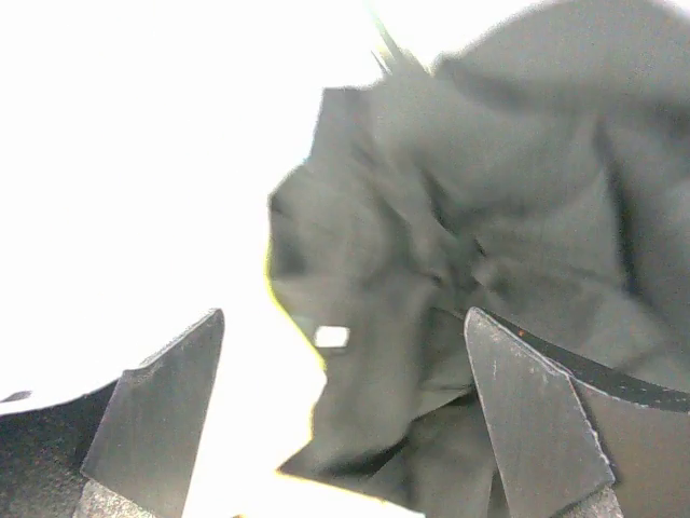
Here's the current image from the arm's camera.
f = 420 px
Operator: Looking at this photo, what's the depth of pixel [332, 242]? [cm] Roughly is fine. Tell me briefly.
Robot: The camera is separated from pixel [332, 242] by 27 cm.
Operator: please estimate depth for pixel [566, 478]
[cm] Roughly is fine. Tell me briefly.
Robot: Looking through the camera, pixel [566, 478] is about 8 cm away.
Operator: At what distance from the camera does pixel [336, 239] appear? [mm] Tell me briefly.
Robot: Relative to the camera, pixel [336, 239] sits at a depth of 267 mm.
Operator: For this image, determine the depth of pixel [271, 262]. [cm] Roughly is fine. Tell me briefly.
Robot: The camera is separated from pixel [271, 262] by 33 cm.
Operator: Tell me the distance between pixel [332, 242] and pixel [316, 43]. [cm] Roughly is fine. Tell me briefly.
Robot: Pixel [316, 43] lies at a distance from pixel [332, 242] of about 19 cm.
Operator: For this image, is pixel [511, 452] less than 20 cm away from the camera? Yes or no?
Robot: Yes
